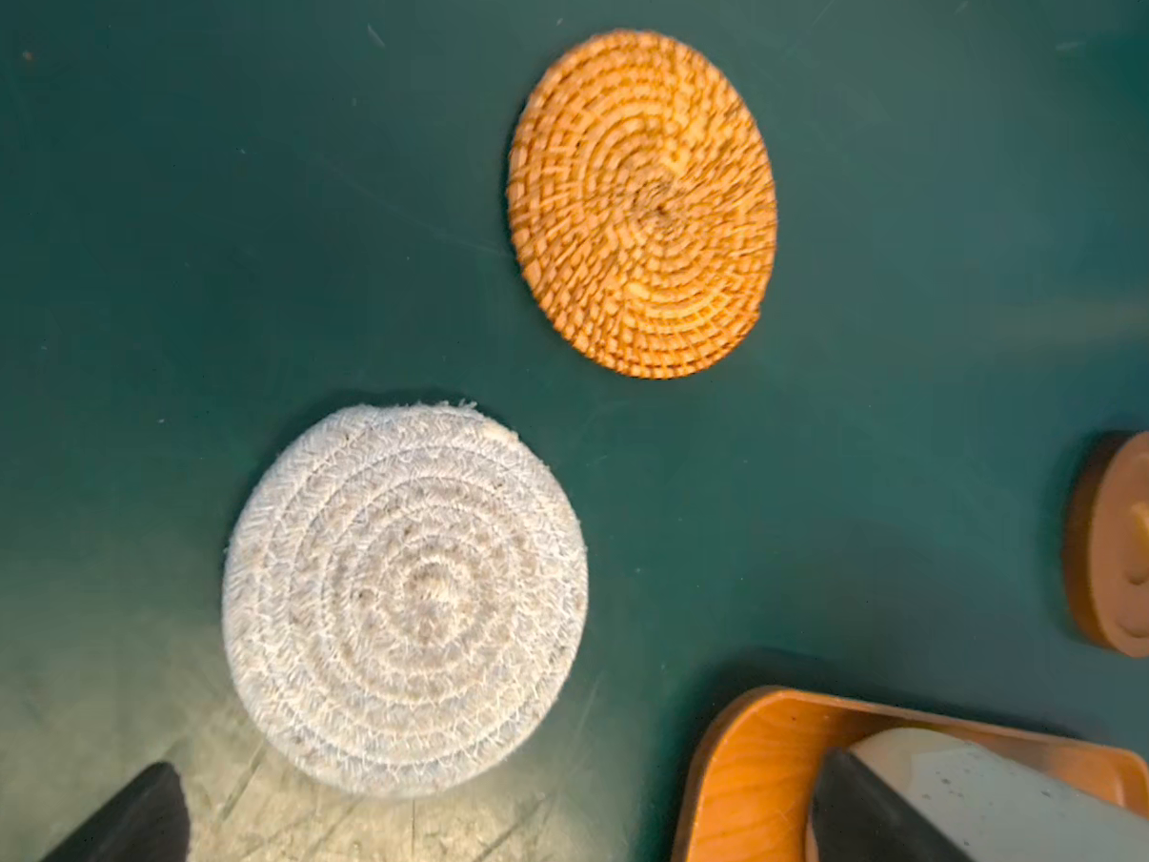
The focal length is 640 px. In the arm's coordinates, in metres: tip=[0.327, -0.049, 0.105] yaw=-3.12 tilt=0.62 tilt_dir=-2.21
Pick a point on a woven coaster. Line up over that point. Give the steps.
Woven coaster: pixel (636, 169)
Spot straight below the gripper: (358, 615)
Error right in the image: about 0.090 m
Error up in the image: about 0.126 m
Image right, in the arm's axes = (cos(yaw), sin(yaw)) = (cos(-3.12), sin(-3.12)) = (-1.000, -0.022)
Image up, in the arm's axes = (-sin(yaw), cos(yaw)) = (0.022, -1.000)
Move = error right * image right + error up * image up = 0.090 * (-1.000, -0.022) + 0.126 * (0.022, -1.000) = (-0.087, -0.128) m
Goal = tip + move = (0.327, -0.049) + (-0.087, -0.128) = (0.240, -0.177) m
Length of the move = sqrt((-0.087)^2 + (-0.128)^2) = 0.155 m
Lined up before moving (within 0.02 m)? 0.155 >= 0.02, so no
